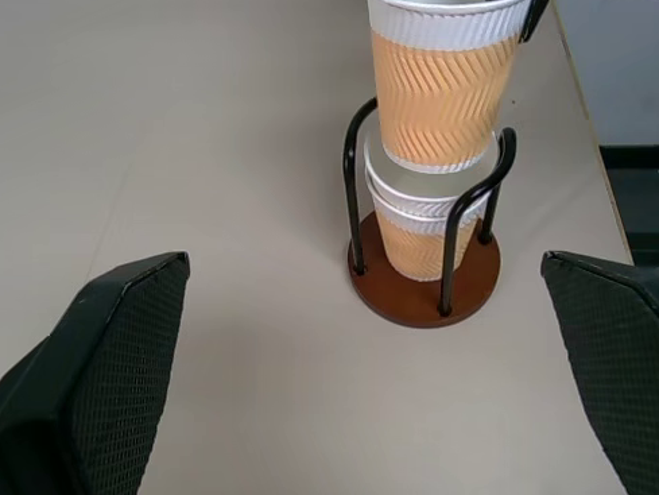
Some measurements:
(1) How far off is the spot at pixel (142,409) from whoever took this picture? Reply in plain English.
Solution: Approximately 3.1 inches.
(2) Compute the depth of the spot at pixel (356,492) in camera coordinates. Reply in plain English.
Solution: Somewhere near 11.8 inches.
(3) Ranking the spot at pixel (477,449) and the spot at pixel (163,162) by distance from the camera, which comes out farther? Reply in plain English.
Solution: The spot at pixel (163,162) is the farther one.
